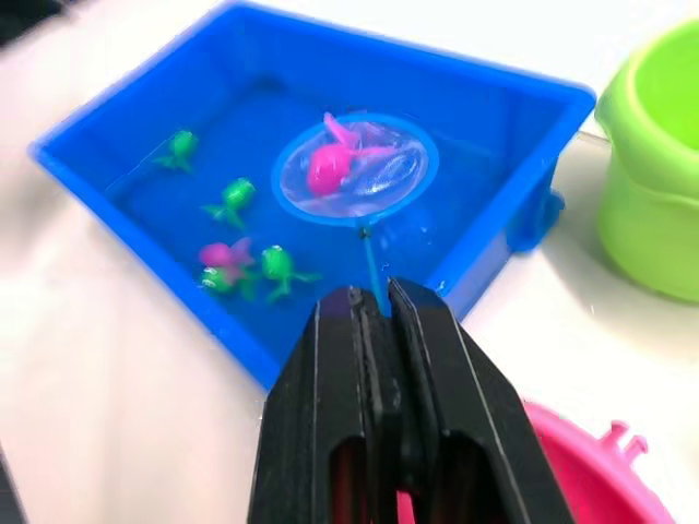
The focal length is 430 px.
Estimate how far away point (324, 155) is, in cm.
20.3
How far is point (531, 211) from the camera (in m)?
0.218
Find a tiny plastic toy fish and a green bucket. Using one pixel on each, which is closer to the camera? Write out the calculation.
Tiny plastic toy fish: at (238, 193), depth ≈ 29.6 cm
Green bucket: at (653, 245), depth ≈ 19.7 cm
Compare the depths: 19.7 < 29.6
Closer to the camera: green bucket
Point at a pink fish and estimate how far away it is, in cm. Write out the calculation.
Location: (331, 161)
Opposite edges: (327, 194), (358, 134)
Span in pixels = √((358 - 327)² + (194 - 134)²) = 68 px
Actual span ≈ 3.1 cm
Distance from the camera = focal length · actual span / span in pixels = 430 · 3.1 / 68 = 19.6 cm
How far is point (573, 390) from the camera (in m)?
0.199
